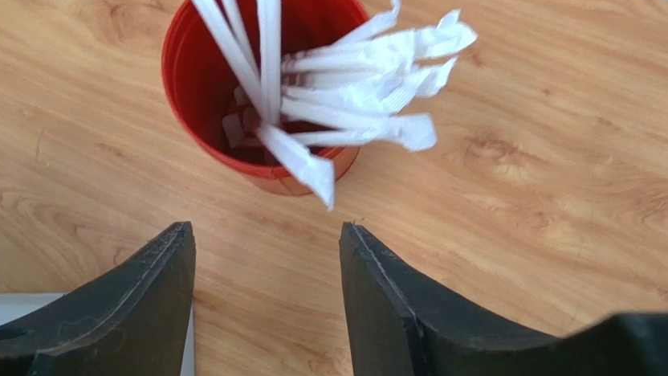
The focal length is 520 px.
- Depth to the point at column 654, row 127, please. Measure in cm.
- 39.5 centimetres
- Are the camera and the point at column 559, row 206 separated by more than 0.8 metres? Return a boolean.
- false
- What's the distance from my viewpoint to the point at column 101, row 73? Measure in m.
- 0.399 metres
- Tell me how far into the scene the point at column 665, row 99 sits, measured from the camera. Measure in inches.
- 15.6 inches
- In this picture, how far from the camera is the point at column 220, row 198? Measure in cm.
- 39.0 centimetres
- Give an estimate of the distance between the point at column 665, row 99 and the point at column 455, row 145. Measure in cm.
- 14.9 centimetres
